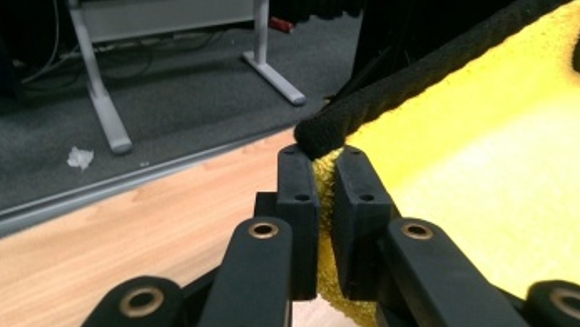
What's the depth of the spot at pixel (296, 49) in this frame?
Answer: 202 cm
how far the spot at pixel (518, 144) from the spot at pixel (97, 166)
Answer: 132 cm
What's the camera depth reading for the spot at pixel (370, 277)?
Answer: 8 cm
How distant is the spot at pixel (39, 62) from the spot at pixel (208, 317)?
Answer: 195 cm
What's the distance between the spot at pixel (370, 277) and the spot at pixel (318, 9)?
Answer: 244 cm
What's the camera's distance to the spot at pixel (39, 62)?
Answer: 158 cm
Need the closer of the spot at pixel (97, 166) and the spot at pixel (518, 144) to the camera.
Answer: the spot at pixel (518, 144)
